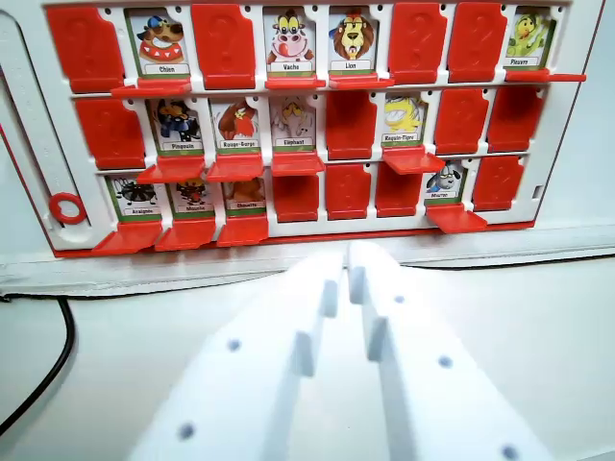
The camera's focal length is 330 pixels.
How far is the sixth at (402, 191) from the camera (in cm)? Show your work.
Real size ≈ 2.8 cm
Edge pixels: (377, 189), (419, 193)
Size in pixels = √((419 − 377)² + (193 − 189)²) = 42 px
Depth = focal length × real size / size in pixels = 330 × 2.8 / 42 = 22.0 cm
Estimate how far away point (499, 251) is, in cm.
23.5
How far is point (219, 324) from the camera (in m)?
0.222
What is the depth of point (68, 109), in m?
0.170
